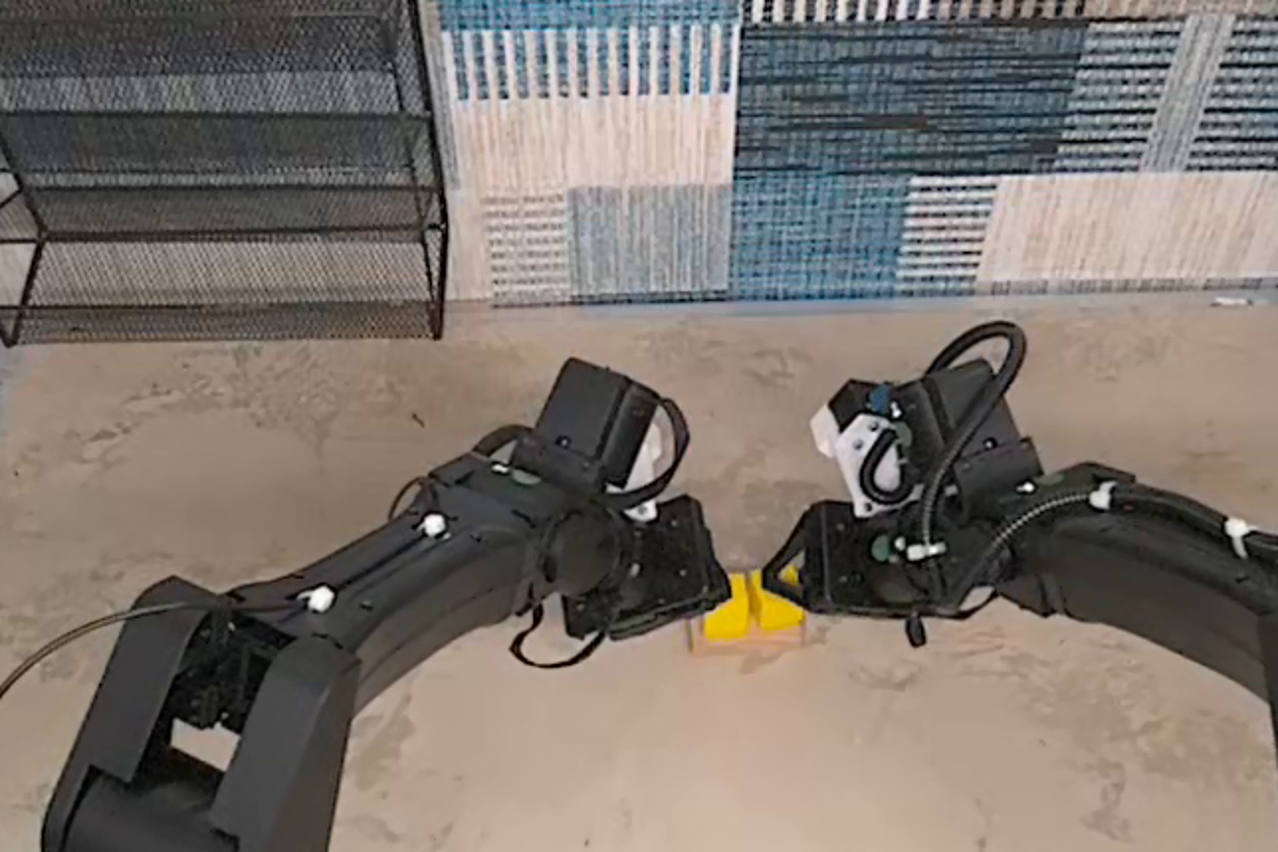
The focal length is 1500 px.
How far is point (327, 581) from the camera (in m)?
0.624
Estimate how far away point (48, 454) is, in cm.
114.4
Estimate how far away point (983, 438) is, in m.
0.820
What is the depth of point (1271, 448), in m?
1.144
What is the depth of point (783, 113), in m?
1.137
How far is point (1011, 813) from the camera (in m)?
0.949
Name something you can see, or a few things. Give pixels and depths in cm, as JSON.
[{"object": "black mesh wire shelf", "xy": [131, 115], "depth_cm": 112.2}]
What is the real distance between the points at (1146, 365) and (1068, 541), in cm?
52.4
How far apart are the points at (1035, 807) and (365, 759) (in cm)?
43.2
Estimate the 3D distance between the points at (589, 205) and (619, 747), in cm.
44.4
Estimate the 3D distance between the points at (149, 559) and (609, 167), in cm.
45.4
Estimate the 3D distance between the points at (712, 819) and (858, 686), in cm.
14.1
